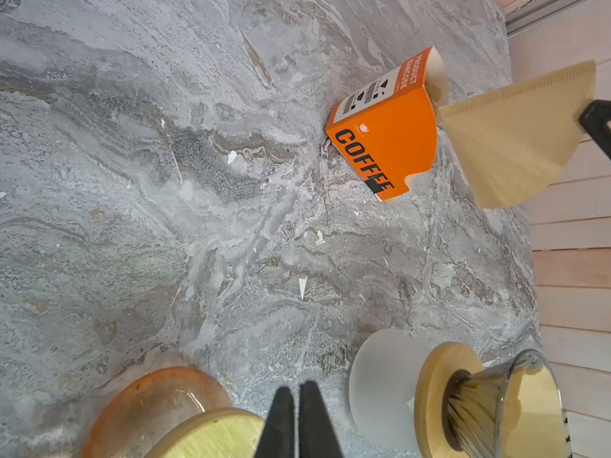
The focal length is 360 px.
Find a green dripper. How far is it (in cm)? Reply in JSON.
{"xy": [194, 456], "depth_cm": 17.1}
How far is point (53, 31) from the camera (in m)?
0.246
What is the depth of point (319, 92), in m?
0.391
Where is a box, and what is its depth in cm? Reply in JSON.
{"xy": [388, 134], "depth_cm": 34.9}
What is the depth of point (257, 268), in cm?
31.8
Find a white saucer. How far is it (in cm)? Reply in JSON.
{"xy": [382, 384], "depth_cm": 32.3}
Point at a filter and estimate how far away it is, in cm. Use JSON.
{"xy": [516, 139], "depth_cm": 28.1}
